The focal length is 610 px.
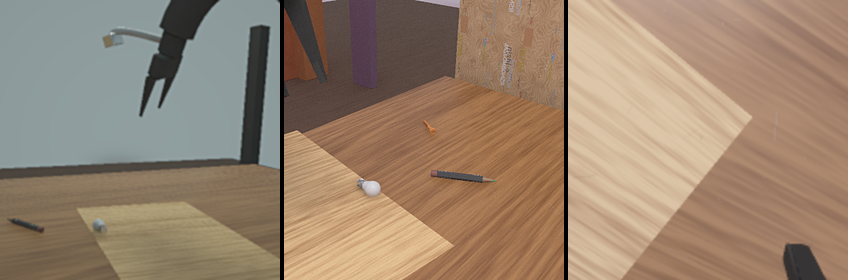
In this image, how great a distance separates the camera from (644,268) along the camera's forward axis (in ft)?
1.282

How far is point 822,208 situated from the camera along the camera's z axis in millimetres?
422

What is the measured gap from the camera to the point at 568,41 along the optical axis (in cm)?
32.9

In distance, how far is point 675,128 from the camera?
1.204ft
